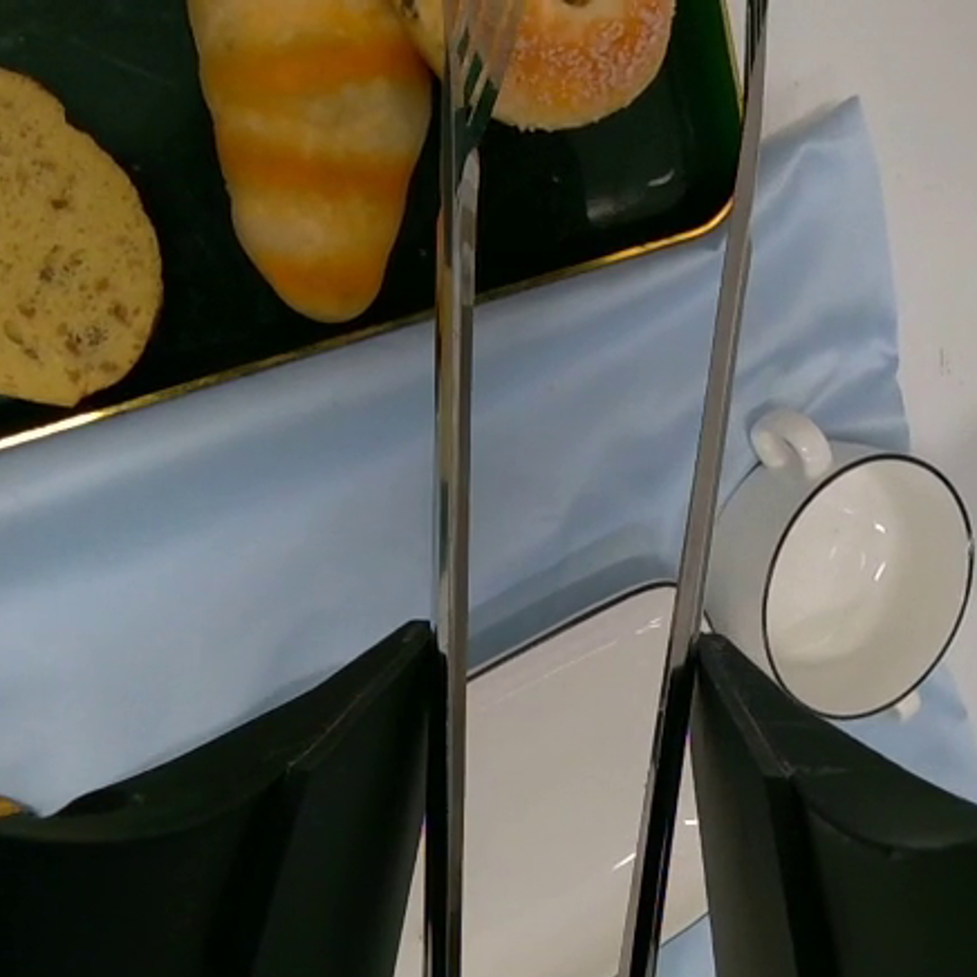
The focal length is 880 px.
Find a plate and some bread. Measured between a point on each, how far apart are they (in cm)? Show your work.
Plate: pixel (628, 184), depth ≈ 31.1 cm
Bread: pixel (21, 270), depth ≈ 22.0 cm
Offset across the image ≈ 16.7 cm
Depth offset = 31.1 - 22.0 = 9.1 cm
Total distance = √(offset across the image² + depth offset²) = √(16.7² + 9.1²) = 19.0 cm
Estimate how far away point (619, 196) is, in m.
0.31
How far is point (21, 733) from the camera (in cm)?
26.5
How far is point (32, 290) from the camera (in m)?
0.22
